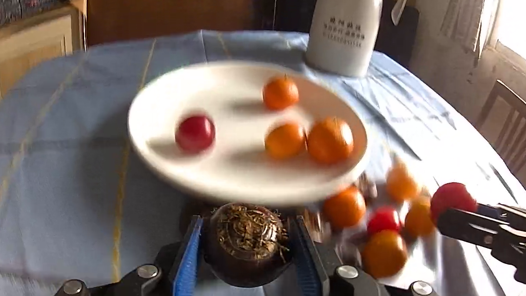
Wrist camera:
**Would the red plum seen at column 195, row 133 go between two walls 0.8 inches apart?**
no

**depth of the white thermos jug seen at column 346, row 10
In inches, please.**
15.4 inches

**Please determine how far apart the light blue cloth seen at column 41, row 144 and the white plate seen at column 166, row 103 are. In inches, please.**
6.8 inches

